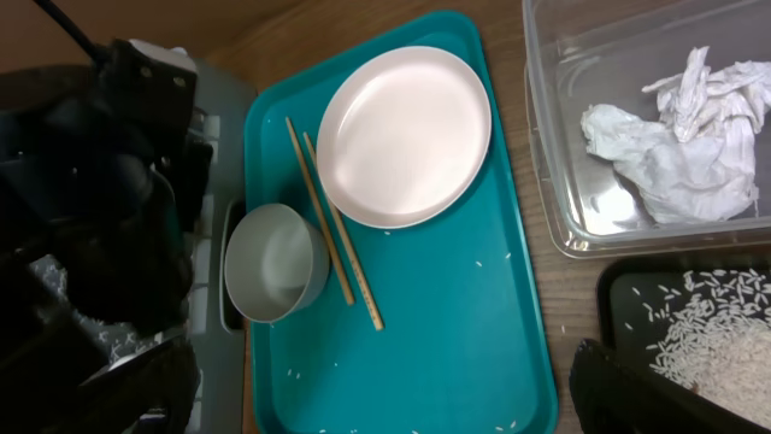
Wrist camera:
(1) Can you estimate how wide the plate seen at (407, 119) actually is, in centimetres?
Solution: Around 18.7cm across.
